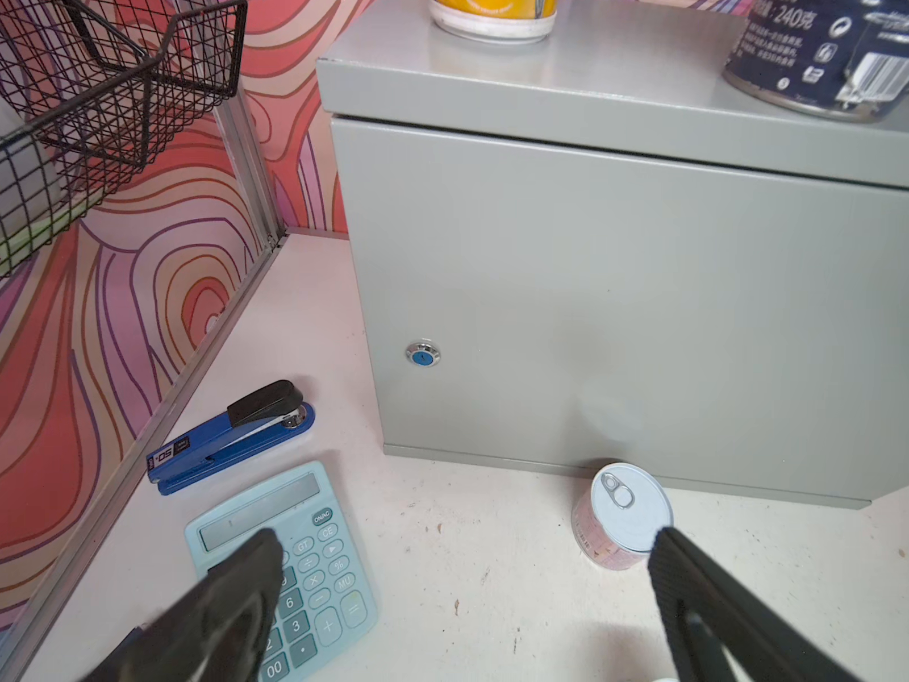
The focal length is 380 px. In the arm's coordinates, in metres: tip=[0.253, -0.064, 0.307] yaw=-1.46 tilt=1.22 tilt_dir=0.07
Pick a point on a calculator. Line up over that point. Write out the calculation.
Calculator: pixel (324, 616)
Where the gripper would land: (420, 669)
Offset right in the picture ≈ -0.081 m
Offset up in the picture ≈ 0.030 m
Picture right, in the arm's axes = (cos(yaw), sin(yaw)) = (cos(-1.46), sin(-1.46)) = (0.111, -0.994)
Picture up, in the arm's axes = (-sin(yaw), cos(yaw)) = (0.994, 0.111)
Move = offset right × picture right + offset up × picture up = -0.081 × (0.111, -0.994) + 0.030 × (0.994, 0.111) = (0.021, 0.084) m
Target = tip + move = (0.253, -0.064) + (0.021, 0.084) = (0.274, 0.020) m
Distance to move = √(0.021² + 0.084²) = 0.087 m
Lined up before the move (within 0.02 m)? 0.087 ≥ 0.02, so no
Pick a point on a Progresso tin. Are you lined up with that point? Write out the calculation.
Progresso tin: pixel (623, 510)
Where the gripper would land: (420, 669)
Offset right in the picture ≈ 0.173 m
Offset up in the picture ≈ 0.100 m
Picture right, in the arm's axes = (cos(yaw), sin(yaw)) = (cos(-1.46), sin(-1.46)) = (0.111, -0.994)
Picture up, in the arm's axes = (-sin(yaw), cos(yaw)) = (0.994, 0.111)
Move = offset right × picture right + offset up × picture up = 0.173 × (0.111, -0.994) + 0.100 × (0.994, 0.111) = (0.119, -0.161) m
Target = tip + move = (0.253, -0.064) + (0.119, -0.161) = (0.372, -0.225) m
Distance to move = √(0.119² + (-0.161)²) = 0.200 m
Lined up (within 0.02 m)? 0.200 ≥ 0.02, so no
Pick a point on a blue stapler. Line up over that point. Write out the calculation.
Blue stapler: pixel (271, 415)
Where the gripper would land: (420, 669)
Offset right in the picture ≈ -0.167 m
Offset up in the picture ≈ 0.185 m
Picture right, in the arm's axes = (cos(yaw), sin(yaw)) = (cos(-1.46), sin(-1.46)) = (0.111, -0.994)
Picture up, in the arm's axes = (-sin(yaw), cos(yaw)) = (0.994, 0.111)
Move = offset right × picture right + offset up × picture up = -0.167 × (0.111, -0.994) + 0.185 × (0.994, 0.111) = (0.165, 0.187) m
Target = tip + move = (0.253, -0.064) + (0.165, 0.187) = (0.418, 0.123) m
Distance to move = √(0.165² + 0.187²) = 0.249 m
Lined up before the move (within 0.02 m)? 0.249 ≥ 0.02, so no
